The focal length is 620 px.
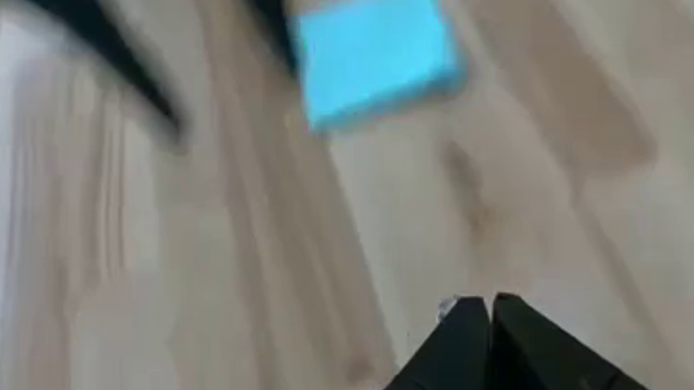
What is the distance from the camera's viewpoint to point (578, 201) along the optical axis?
0.793ft

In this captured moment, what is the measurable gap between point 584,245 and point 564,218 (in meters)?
0.01

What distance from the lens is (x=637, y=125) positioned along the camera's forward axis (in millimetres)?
251

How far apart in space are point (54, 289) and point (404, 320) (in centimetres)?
16.5

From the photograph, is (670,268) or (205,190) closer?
(670,268)

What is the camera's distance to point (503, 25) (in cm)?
30.1

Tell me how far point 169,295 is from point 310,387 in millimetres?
80

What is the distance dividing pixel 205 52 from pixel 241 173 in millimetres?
89

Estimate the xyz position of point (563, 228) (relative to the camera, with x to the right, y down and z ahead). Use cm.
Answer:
(8.6, 1.3, 23.8)

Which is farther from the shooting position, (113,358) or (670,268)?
(113,358)

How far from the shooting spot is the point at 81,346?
11.02 inches

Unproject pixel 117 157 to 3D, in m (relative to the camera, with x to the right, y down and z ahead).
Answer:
(-0.113, -0.018, 0.332)

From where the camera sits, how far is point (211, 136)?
12.61 inches

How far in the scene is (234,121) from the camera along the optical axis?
0.32 metres

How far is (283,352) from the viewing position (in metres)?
0.25

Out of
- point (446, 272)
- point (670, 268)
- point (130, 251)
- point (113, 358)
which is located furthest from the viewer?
point (130, 251)

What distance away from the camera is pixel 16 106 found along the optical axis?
0.38m

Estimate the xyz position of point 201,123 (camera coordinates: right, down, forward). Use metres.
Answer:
(-0.071, -0.036, 0.327)

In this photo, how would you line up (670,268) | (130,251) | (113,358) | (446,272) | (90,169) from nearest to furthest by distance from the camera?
(670,268), (446,272), (113,358), (130,251), (90,169)

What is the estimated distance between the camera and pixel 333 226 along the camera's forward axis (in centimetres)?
27.2

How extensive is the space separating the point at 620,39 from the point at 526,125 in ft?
0.21

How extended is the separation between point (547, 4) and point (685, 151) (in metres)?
0.11
